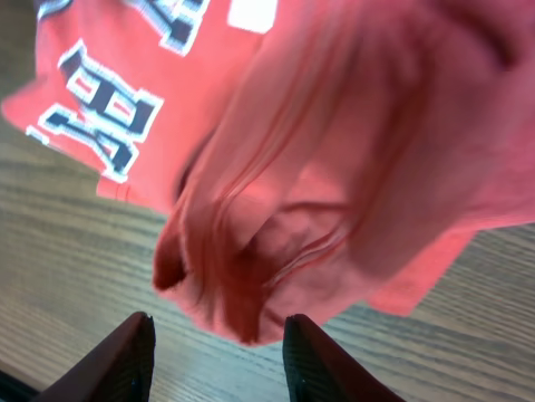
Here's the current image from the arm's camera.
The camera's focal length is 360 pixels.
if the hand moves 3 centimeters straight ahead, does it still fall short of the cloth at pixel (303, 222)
Yes
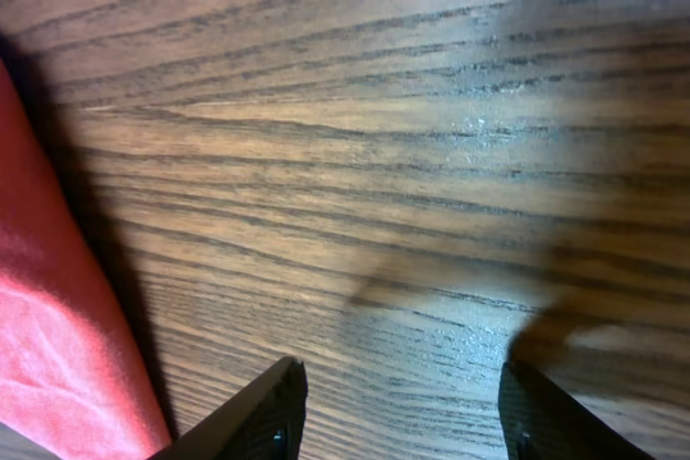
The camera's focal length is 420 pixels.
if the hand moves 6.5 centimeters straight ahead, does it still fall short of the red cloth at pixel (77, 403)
No
